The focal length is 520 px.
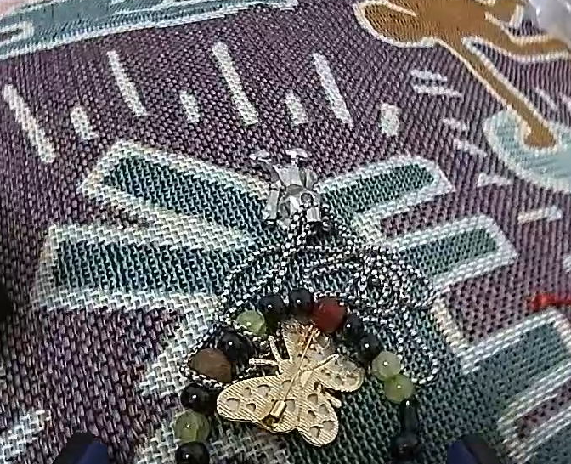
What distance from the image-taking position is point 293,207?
16.6cm

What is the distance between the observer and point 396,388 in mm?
136

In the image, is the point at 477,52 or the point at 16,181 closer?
the point at 16,181

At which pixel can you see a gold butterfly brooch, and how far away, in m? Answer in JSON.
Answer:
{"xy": [292, 389], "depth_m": 0.129}

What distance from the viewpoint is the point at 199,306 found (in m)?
0.14

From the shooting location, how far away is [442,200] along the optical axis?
189 millimetres

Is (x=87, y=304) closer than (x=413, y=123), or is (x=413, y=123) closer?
(x=87, y=304)

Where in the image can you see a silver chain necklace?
(313,253)

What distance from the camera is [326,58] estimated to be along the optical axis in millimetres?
242

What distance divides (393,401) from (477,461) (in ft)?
0.15

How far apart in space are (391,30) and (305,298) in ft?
0.63

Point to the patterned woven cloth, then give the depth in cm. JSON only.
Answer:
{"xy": [568, 389], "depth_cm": 14.5}

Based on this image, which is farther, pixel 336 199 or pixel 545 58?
pixel 545 58

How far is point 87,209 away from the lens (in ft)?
0.53

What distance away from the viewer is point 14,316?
5.28 inches

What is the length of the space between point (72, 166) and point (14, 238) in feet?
0.12

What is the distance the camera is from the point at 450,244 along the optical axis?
17.6cm

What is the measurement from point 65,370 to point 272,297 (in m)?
0.06

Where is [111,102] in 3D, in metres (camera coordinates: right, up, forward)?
(-0.069, 0.053, 0.198)

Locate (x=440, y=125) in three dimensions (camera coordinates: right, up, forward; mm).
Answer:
(68, 48, 221)
